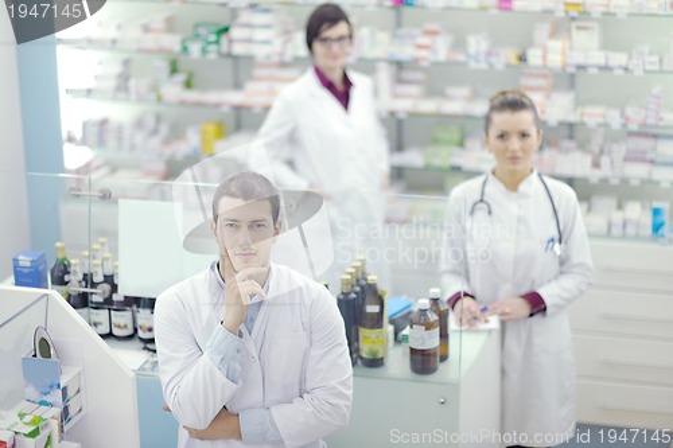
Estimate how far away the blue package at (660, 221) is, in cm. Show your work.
Opposite edges: (660, 201), (660, 238)
Actual span ≈ 19.4 cm
Span in pixels = 238 − 201 = 37 px
Focal length ≈ 1130 px
Distance from the camera = focal length × actual span / span in pixels = 1130 × 19.4 / 37 = 592.5 cm
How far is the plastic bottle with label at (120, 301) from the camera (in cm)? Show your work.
Opposite edges: (117, 263), (120, 338)
Actual span ≈ 27.3 cm
Span in pixels = √((120 − 117)² + (338 − 263)²) = 75 px
Distance from the camera = focal length × actual span / span in pixels = 1130 × 27.3 / 75 = 411.3 cm
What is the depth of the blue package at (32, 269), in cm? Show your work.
Opposite edges: (30, 250), (30, 287)
Actual span ≈ 13.8 cm
Span in pixels = 287 − 250 = 37 px
Distance from the camera = focal length × actual span / span in pixels = 1130 × 13.8 / 37 = 421.5 cm
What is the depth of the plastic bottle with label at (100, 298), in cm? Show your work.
Opposite edges: (101, 260), (99, 335)
Actual span ≈ 27.7 cm
Span in pixels = √((101 − 99)² + (335 − 260)²) = 75 px
Distance from the camera = focal length × actual span / span in pixels = 1130 × 27.7 / 75 = 417.3 cm
